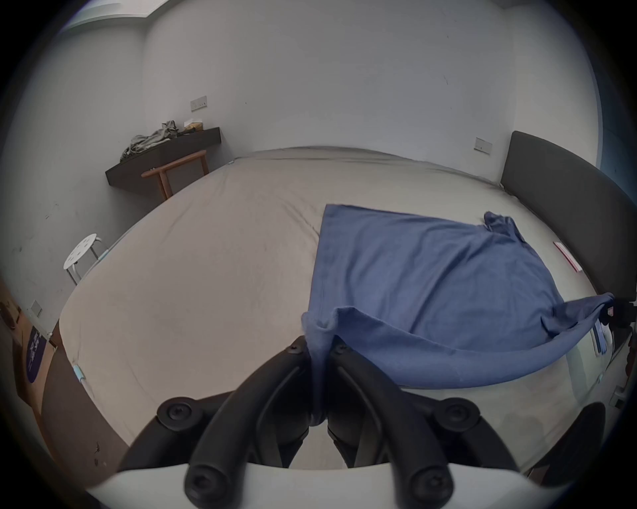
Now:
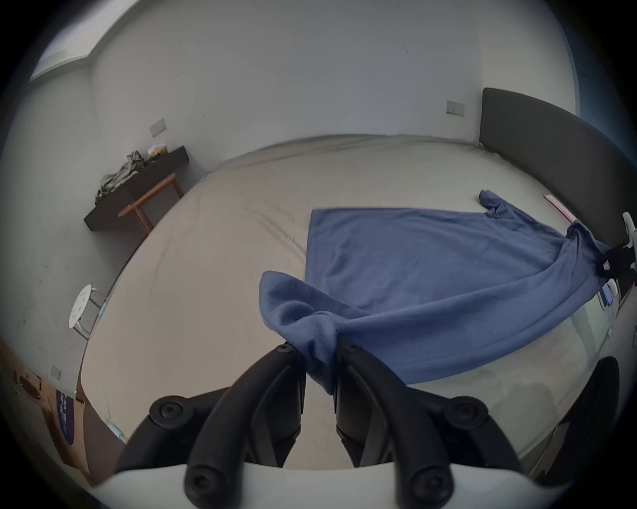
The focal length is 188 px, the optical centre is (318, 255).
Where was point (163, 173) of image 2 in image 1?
[194, 148]
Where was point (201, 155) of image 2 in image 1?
[233, 141]
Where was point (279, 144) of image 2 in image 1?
[310, 147]
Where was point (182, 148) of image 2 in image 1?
[217, 129]
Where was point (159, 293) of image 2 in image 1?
[167, 249]
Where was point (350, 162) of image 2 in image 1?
[376, 175]
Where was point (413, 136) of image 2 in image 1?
[439, 165]
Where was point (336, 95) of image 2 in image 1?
[373, 112]
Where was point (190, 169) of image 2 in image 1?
[220, 151]
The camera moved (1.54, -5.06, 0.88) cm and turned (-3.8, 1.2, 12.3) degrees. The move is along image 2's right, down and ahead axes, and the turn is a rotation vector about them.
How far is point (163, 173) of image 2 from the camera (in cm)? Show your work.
Same point in image 1: (194, 148)
Lens distortion: too large to triangulate
Estimated depth ≈ 86.1 cm
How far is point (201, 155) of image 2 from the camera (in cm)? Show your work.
Same point in image 1: (233, 141)
Lens distortion: too large to triangulate
Estimated depth ≈ 110.0 cm
